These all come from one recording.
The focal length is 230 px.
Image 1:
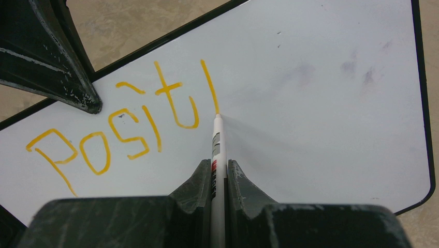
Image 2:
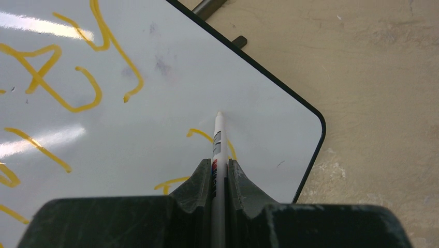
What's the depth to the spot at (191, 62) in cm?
16.9

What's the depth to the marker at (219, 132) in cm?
15.8

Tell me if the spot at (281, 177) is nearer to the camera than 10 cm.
no

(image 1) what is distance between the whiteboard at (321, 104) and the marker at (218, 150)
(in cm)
11.2

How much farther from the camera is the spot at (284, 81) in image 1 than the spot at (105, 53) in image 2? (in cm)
4.1

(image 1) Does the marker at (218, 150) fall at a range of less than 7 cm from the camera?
no

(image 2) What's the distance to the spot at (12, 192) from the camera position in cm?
14.0

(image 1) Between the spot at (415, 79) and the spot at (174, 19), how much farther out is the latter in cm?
20.9

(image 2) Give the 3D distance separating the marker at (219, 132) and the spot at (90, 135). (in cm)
8.7

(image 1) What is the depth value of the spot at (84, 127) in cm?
18.8

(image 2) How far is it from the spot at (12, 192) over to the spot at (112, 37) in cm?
11.9

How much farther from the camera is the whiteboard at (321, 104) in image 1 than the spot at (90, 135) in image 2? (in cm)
5.3

